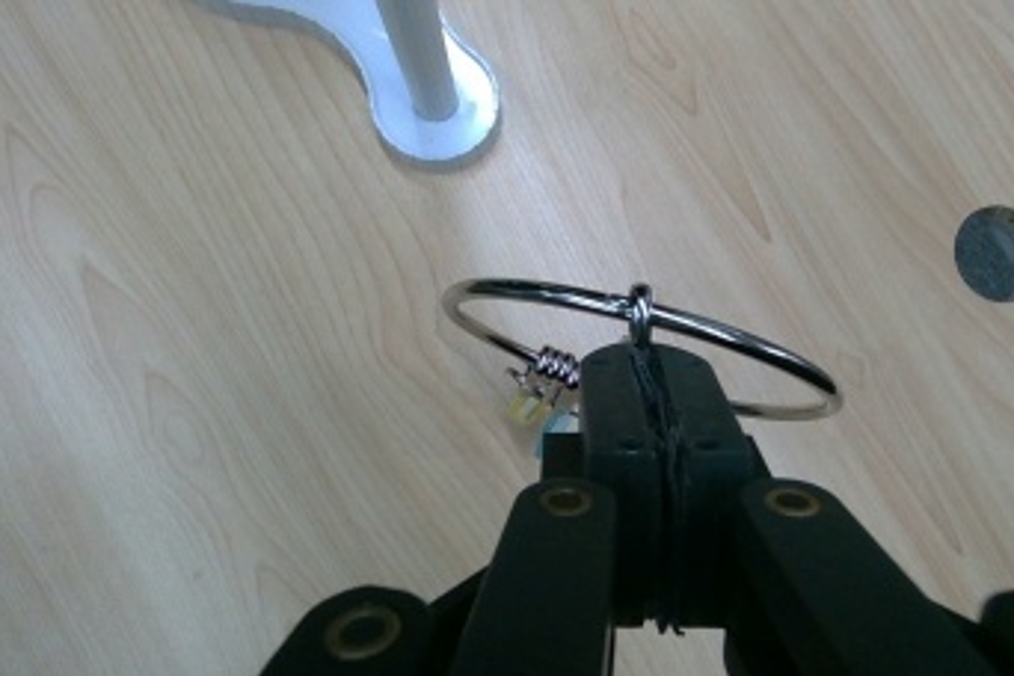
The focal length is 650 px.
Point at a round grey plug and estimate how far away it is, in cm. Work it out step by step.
Pixel: (997, 253)
Endpoints: (1000, 206), (1000, 300)
Span in pixels = 300 - 206 = 94 px
True span ≈ 4.9 cm
Distance from the camera = focal length × true span / span in pixels = 650 × 4.9 / 94 = 33.9 cm
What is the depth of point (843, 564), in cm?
6.2
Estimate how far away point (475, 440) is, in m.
0.291
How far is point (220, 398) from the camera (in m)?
0.281
